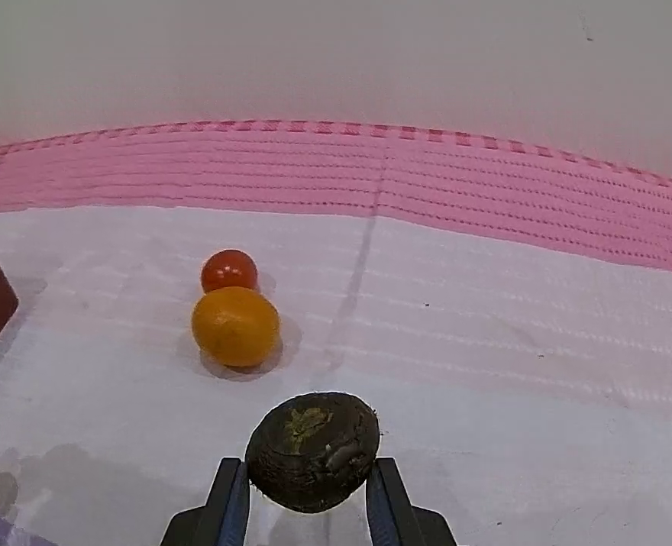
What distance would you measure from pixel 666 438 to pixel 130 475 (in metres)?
0.26

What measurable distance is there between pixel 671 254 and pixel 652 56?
191 millimetres

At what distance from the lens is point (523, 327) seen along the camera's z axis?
244 millimetres

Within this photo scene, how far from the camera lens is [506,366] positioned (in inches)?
8.78

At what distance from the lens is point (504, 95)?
15.49 inches

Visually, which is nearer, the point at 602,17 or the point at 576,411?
the point at 576,411

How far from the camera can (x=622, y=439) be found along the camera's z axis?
0.19 metres

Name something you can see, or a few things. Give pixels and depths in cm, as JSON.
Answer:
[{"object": "dark fruit", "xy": [314, 450], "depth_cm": 10.4}]

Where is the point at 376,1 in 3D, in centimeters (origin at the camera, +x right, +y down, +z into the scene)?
(3.8, -24.1, 36.3)

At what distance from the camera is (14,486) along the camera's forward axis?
0.543 ft

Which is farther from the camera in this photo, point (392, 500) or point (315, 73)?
point (315, 73)

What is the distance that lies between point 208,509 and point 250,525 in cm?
8.9

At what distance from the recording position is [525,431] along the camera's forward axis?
0.19 m

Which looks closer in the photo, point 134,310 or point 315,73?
point 134,310

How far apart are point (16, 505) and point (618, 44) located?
21.26 inches

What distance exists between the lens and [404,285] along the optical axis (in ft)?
0.88

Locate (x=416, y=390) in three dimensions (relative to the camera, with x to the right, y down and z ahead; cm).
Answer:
(3.8, 5.4, 21.2)

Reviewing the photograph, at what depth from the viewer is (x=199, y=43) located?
0.41 m
